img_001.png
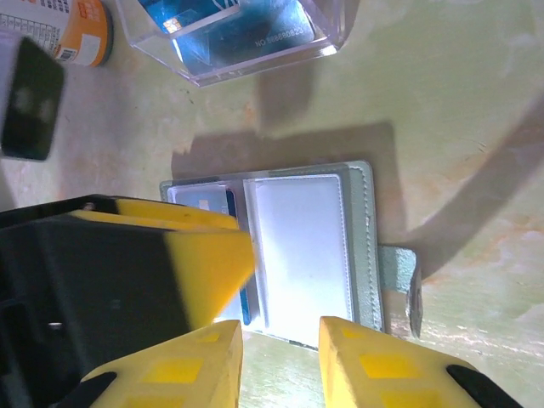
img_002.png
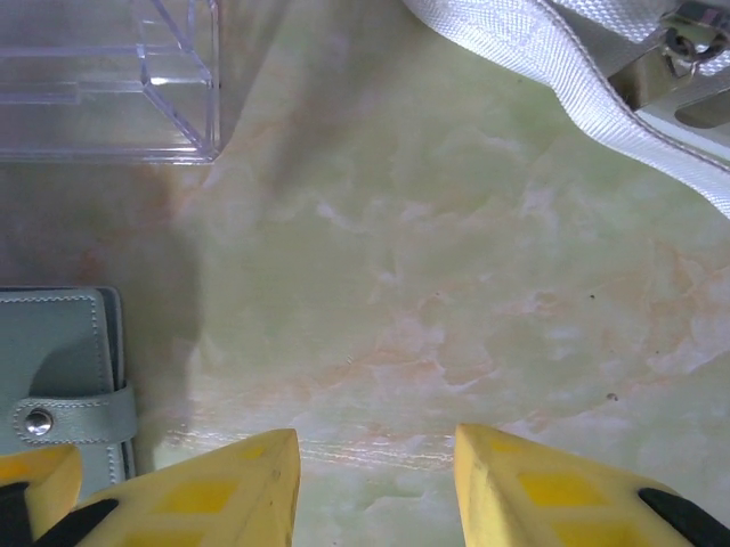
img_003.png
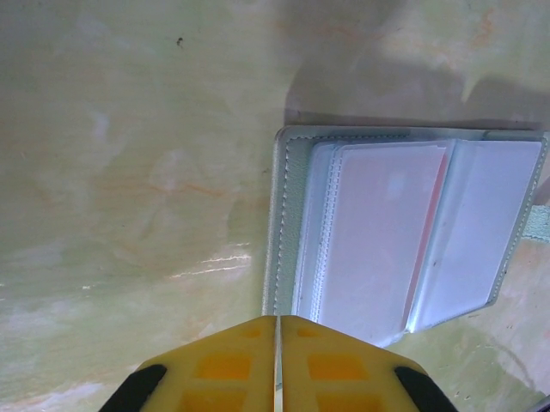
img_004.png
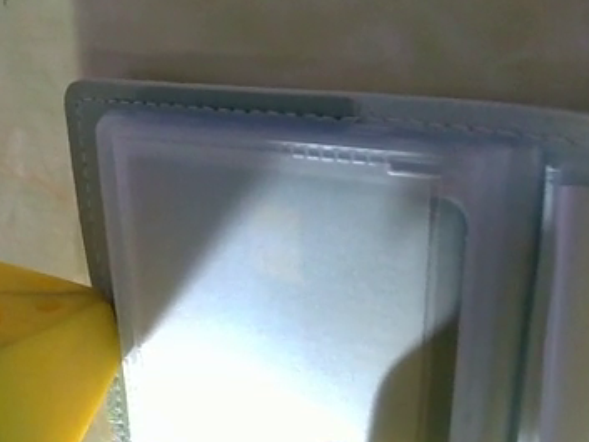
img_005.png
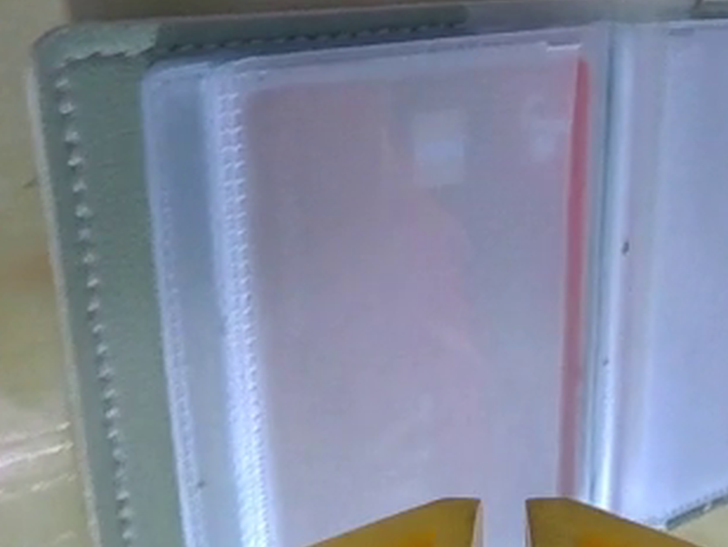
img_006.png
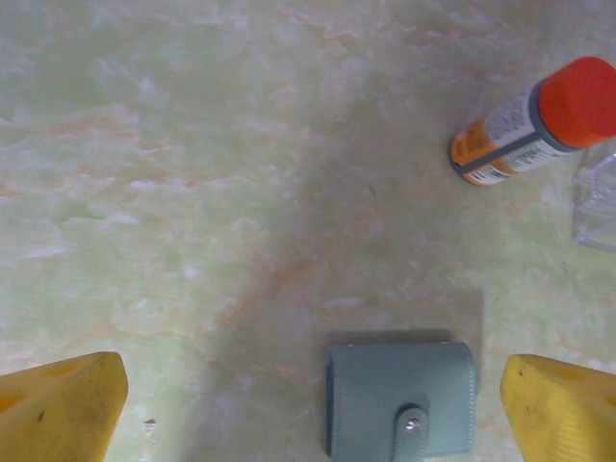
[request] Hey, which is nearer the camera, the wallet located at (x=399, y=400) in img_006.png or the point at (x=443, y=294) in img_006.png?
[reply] The wallet located at (x=399, y=400) in img_006.png
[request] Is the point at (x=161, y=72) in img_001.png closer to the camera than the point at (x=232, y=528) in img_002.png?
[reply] Nope
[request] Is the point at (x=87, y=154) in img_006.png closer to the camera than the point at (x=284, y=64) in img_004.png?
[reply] Nope
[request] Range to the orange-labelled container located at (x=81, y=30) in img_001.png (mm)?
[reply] About 240 millimetres
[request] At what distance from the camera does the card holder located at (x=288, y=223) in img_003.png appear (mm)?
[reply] About 110 millimetres
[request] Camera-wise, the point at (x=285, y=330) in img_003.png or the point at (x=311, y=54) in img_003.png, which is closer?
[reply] The point at (x=285, y=330) in img_003.png
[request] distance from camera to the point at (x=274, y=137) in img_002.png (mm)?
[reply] About 174 millimetres
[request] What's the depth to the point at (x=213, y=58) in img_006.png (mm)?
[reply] About 276 millimetres
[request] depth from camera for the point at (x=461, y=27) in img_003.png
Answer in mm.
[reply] About 125 millimetres
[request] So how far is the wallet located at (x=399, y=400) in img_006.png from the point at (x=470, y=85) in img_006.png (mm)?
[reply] About 269 millimetres
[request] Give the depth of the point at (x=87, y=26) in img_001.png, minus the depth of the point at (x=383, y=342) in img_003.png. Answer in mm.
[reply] 87 millimetres
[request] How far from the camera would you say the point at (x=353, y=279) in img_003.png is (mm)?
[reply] About 127 millimetres
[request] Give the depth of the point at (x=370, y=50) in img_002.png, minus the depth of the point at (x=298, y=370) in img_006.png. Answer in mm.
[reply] -92 millimetres
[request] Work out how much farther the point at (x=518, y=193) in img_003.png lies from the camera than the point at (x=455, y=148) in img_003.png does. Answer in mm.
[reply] About 36 millimetres
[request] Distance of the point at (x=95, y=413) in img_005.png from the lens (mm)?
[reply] About 123 millimetres
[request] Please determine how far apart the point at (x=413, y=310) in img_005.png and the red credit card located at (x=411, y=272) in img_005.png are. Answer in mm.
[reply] About 6 millimetres
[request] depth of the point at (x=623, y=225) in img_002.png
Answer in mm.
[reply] About 165 millimetres
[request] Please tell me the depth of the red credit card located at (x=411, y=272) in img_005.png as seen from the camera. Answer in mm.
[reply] About 128 millimetres
